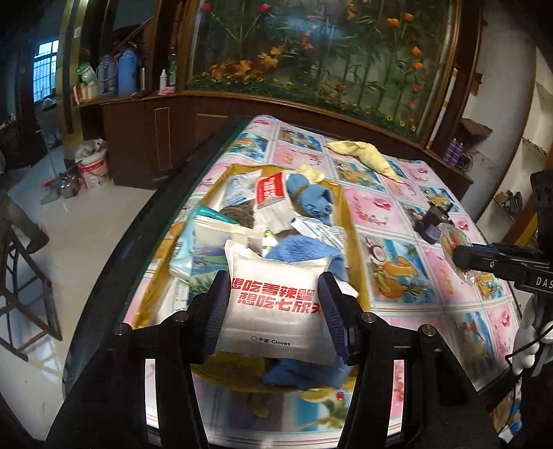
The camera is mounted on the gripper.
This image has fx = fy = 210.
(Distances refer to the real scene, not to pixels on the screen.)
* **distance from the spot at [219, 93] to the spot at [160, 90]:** 0.425 metres
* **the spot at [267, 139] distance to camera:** 0.512 metres
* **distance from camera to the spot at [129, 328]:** 0.062 metres
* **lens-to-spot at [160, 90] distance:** 1.050 metres
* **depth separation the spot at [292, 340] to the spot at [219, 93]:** 1.017 metres
